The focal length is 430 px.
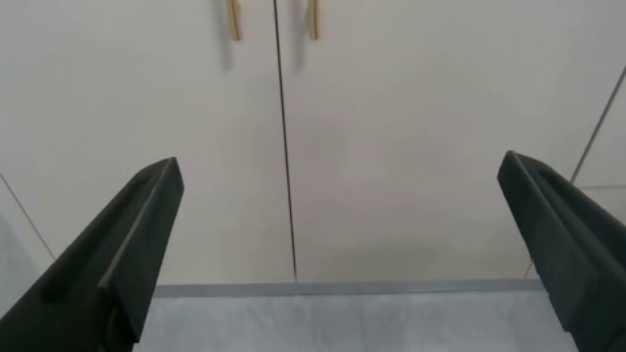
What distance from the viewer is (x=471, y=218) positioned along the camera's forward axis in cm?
63.2

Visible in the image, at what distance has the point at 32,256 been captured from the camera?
0.678m

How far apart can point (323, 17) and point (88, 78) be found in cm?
27.5

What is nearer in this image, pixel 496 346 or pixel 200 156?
pixel 200 156

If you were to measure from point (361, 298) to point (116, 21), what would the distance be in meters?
0.612

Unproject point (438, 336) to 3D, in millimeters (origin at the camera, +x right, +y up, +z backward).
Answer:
(223, -287, -754)

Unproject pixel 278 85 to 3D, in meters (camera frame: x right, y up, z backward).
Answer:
(-0.040, 0.104, -0.495)

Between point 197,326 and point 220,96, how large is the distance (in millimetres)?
467

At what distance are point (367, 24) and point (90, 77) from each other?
31.6 cm

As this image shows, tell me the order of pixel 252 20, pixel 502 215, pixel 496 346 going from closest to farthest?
pixel 252 20 < pixel 502 215 < pixel 496 346

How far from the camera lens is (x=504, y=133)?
54.0cm

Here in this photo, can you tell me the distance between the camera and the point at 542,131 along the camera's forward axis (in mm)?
541

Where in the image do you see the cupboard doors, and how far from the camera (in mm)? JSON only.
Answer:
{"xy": [418, 104], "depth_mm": 512}

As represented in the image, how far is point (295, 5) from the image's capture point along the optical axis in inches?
17.33

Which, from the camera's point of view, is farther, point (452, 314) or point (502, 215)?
point (452, 314)

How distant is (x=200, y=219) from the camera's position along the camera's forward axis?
627 mm

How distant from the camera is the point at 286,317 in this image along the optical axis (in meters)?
0.782

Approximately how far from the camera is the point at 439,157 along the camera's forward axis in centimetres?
56.2
